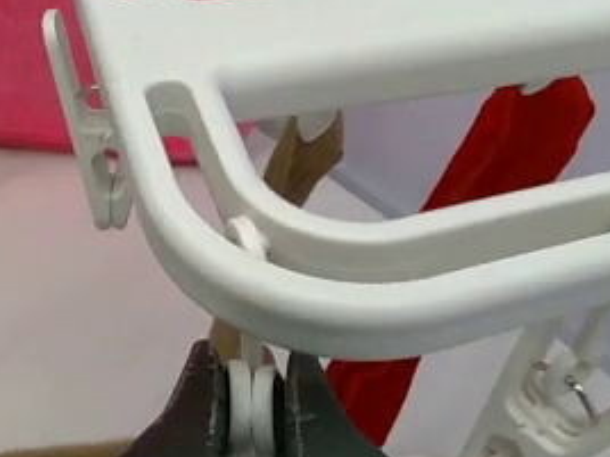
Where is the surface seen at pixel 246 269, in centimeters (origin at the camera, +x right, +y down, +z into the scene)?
(-0.7, 0.5, 10.2)

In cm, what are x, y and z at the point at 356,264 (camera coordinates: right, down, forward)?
(0.6, 0.4, 10.7)

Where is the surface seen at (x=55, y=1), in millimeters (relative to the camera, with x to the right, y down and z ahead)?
(-168, -153, 598)

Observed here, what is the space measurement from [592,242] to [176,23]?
71mm

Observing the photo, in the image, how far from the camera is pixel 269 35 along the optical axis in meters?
0.140

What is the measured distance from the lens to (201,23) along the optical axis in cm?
14.0

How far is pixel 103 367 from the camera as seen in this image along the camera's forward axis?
0.549 metres

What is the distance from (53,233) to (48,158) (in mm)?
84

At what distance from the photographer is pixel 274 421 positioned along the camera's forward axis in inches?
5.01

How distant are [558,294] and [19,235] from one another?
55.8 cm

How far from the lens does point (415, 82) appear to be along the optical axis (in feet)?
0.484

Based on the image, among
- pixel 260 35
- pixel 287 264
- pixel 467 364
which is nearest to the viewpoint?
pixel 287 264

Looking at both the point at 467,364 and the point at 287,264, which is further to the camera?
the point at 467,364

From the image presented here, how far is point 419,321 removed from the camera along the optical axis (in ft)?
0.332

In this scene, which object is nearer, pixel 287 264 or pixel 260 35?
pixel 287 264

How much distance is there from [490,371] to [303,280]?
548mm

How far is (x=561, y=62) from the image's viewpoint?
161 mm

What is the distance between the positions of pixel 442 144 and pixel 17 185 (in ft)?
1.067

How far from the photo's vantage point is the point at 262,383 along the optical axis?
0.426 feet

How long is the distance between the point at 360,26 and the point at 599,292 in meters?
0.060

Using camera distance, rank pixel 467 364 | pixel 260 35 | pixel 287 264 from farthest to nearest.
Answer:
pixel 467 364 > pixel 260 35 > pixel 287 264

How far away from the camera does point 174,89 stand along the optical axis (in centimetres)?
12.7
